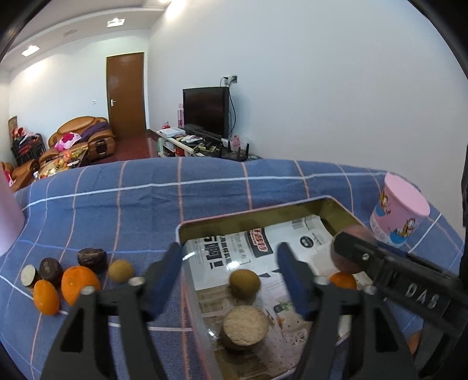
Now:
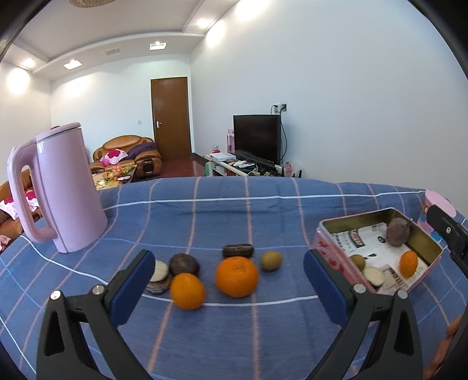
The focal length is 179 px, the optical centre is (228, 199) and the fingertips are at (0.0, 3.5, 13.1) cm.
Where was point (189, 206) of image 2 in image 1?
[71, 201]
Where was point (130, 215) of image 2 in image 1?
[36, 214]
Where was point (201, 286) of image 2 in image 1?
[55, 294]
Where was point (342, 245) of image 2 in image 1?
[229, 253]
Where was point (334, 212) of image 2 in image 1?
[231, 202]
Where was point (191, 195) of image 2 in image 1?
[74, 189]
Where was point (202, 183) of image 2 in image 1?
[84, 174]
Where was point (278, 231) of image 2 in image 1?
[149, 229]
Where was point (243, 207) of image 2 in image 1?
[113, 201]
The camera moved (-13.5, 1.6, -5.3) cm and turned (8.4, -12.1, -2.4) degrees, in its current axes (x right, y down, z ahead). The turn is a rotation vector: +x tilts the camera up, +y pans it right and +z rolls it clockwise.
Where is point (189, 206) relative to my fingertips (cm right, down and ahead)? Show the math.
Same point in image 1: (71, 201)
Lens distortion: too large to triangulate
Estimated depth: about 30.0 cm
Right of the camera: about -6.7 cm
Down from the camera: about 1.1 cm
From the fingertips = (right, down, depth) - fingertips = (-6.7, 1.1, 30.0) - (0.0, 3.5, 13.1) = (-6.7, -2.4, 16.9) cm
If I closed now, would that point be between the fingertips? no
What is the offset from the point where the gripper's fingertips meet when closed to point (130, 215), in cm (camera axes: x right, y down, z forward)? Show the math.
Same point in image 1: (36, 214)
Lens distortion: too large to triangulate
Estimated depth: about 31.3 cm
Right of the camera: about -19.3 cm
Down from the camera: about 3.1 cm
From the fingertips = (right, down, depth) - fingertips = (-19.3, 3.1, 31.3) - (0.0, 3.5, 13.1) = (-19.3, -0.4, 18.2) cm
If I closed now, would that point be between the fingertips? no
